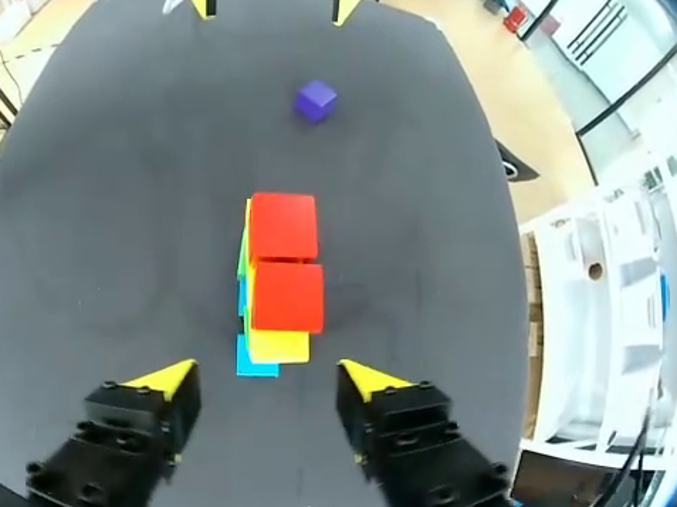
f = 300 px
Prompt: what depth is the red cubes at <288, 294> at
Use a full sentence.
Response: The distance between the lens and the red cubes at <288, 294> is 12.7 centimeters.

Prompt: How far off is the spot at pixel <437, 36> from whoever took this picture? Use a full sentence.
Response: Along the camera's viewing axis, the spot at pixel <437, 36> is 45.1 centimeters out.

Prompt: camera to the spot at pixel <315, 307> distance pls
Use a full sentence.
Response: From where the picture was taken, the spot at pixel <315, 307> is about 12.9 centimeters away.

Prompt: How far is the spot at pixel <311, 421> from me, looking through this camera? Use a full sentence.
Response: The distance from the camera to the spot at pixel <311, 421> is 22.4 centimeters.

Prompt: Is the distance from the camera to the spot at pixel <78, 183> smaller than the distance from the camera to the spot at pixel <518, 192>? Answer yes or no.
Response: Yes

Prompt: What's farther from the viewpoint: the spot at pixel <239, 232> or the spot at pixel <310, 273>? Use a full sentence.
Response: Between the spot at pixel <239, 232> and the spot at pixel <310, 273>, the object deeper in the scene is the spot at pixel <239, 232>.

